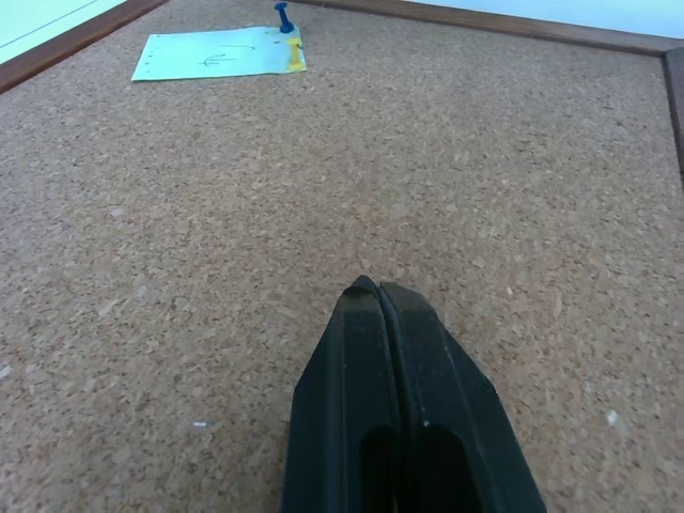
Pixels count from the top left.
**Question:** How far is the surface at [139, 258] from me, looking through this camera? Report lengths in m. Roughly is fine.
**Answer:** 0.12m

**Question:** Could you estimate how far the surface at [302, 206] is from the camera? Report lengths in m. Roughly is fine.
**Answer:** 0.13m

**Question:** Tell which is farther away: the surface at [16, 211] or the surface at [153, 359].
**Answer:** the surface at [16, 211]

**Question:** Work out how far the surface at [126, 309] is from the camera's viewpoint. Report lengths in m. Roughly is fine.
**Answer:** 0.11m

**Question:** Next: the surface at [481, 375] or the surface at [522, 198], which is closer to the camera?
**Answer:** the surface at [481, 375]

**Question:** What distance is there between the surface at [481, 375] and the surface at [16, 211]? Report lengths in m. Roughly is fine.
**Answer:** 0.14m

